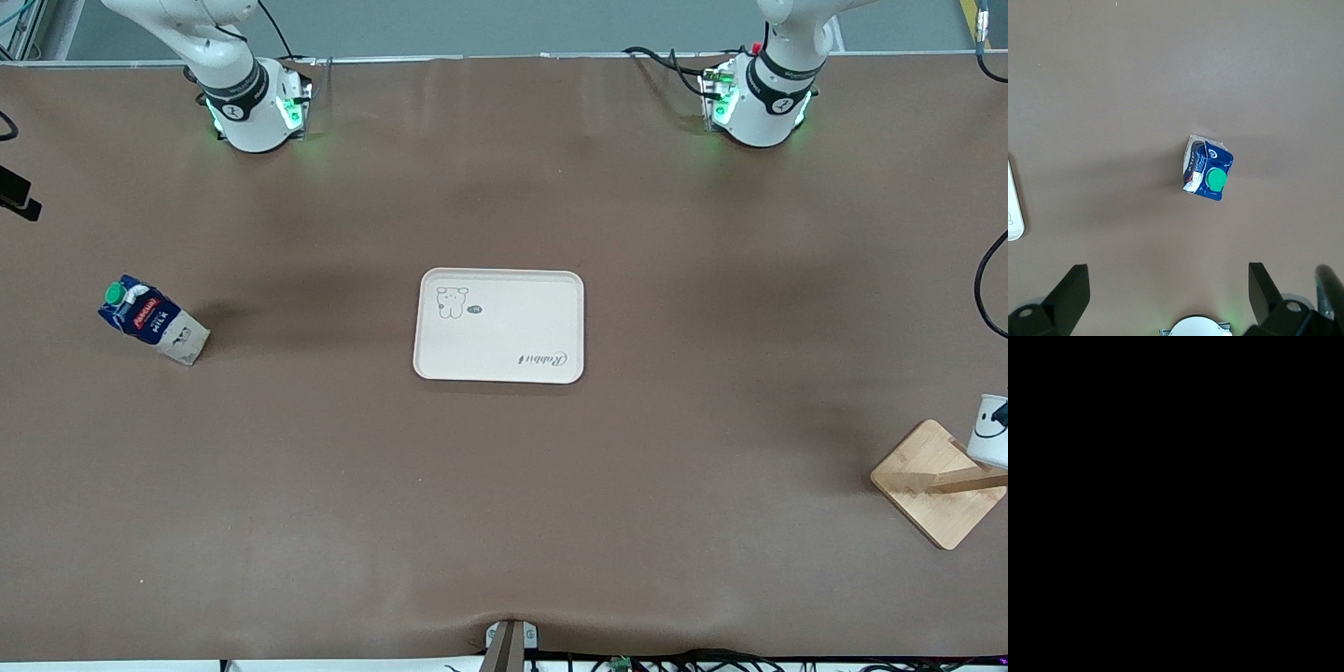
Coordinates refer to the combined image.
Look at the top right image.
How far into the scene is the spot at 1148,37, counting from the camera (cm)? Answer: About 56.1 cm.
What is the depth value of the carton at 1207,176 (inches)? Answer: About 16.3 in.
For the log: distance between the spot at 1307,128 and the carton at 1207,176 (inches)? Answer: About 12.4 in.
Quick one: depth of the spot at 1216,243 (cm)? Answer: About 65.7 cm.
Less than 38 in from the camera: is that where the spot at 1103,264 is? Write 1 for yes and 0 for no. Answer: 1
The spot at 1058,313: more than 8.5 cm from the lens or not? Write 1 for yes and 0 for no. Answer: 1
